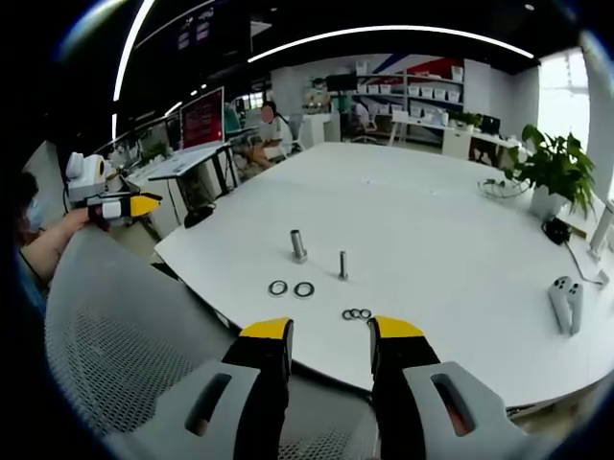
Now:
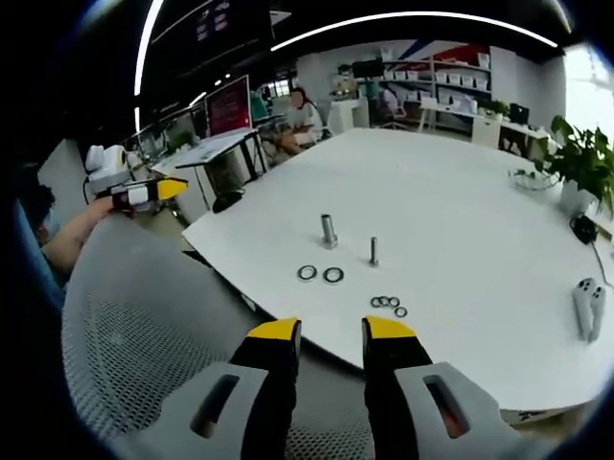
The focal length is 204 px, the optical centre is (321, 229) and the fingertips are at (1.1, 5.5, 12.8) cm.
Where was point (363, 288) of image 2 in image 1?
[333, 302]
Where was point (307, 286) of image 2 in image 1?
[278, 301]
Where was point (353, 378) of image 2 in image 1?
[330, 389]
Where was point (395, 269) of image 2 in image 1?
[366, 281]
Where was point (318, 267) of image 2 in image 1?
[289, 282]
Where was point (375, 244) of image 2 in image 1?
[344, 258]
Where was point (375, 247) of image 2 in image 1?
[344, 261]
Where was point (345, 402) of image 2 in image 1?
[327, 413]
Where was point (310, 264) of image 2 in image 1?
[281, 280]
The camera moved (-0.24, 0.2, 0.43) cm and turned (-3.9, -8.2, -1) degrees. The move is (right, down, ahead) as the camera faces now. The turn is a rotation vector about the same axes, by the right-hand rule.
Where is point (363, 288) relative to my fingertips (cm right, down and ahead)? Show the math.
Same point in image 1: (333, 302)
Lens distortion: small
Corrected for the turn = (333, 302) rotated by (3.9, 8.2, 1) degrees = (361, 288)
Disparity in x = 361 − 363 = -2 px, too small to triangulate
Depth by eye ≈ 31.3 cm
Right of the camera ≈ 6.6 cm
Down from the camera ≈ 9.5 cm
From the fingertips = (right, down, depth) − fingertips = (6.6, 9.5, 31.3) − (1.1, 5.5, 12.8) = (5.5, 4.0, 18.5) cm
Is that point where the fingertips would close? no
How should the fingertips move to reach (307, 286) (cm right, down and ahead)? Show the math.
Same point in image 1: (278, 301)
Lens distortion: small
Corrected for the turn = (278, 301) rotated by (3.9, 8.2, 1) degrees = (307, 284)
Disparity in y = 284 − 286 = -2 px, too small to triangulate
Depth by eye ≈ 33.7 cm
Right of the camera ≈ -2.5 cm
Down from the camera ≈ 9.6 cm
From the fingertips = (right, down, depth) − fingertips = (-2.5, 9.6, 33.7) − (1.1, 5.5, 12.8) = (-3.6, 4.1, 20.9) cm
Is that point where the fingertips would close? no
